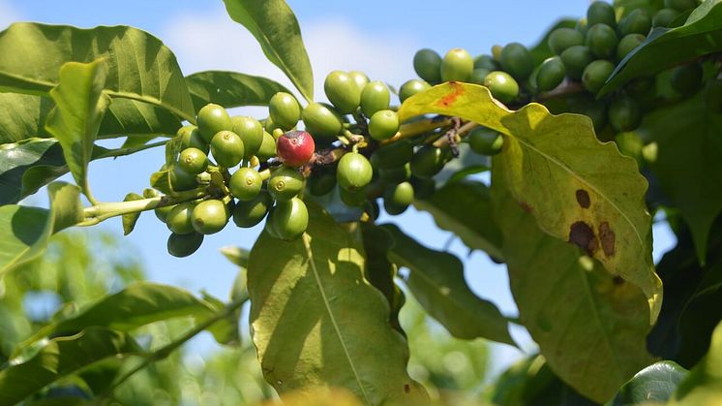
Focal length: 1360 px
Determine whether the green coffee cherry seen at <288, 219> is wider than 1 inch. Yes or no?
No.
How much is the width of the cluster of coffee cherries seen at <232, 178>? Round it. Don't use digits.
Two inches.
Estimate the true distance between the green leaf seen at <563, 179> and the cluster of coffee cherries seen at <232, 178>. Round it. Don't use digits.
Five inches.
